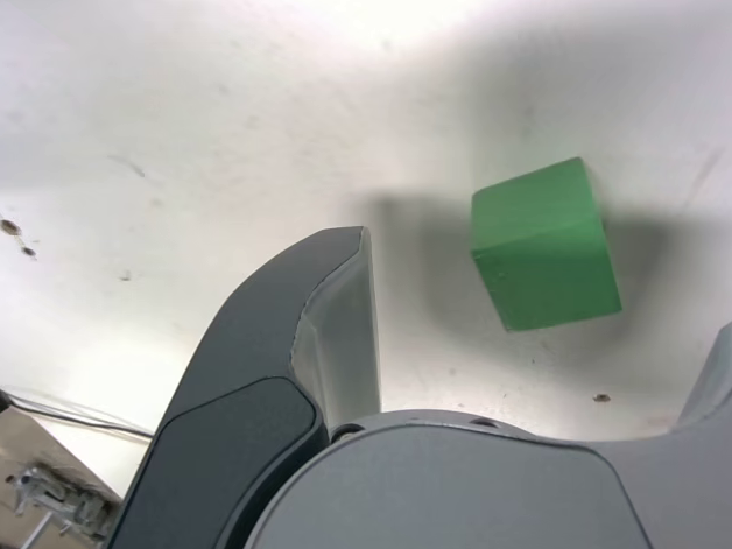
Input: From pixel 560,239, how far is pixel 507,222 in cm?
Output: 1.8 cm
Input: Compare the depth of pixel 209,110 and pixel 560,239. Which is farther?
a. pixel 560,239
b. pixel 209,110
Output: b.
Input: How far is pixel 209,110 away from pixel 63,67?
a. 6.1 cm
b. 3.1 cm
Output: a.
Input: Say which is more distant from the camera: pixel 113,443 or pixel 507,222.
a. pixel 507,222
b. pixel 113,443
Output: b.
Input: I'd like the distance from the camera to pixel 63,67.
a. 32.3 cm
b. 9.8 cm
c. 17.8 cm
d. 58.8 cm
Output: c.
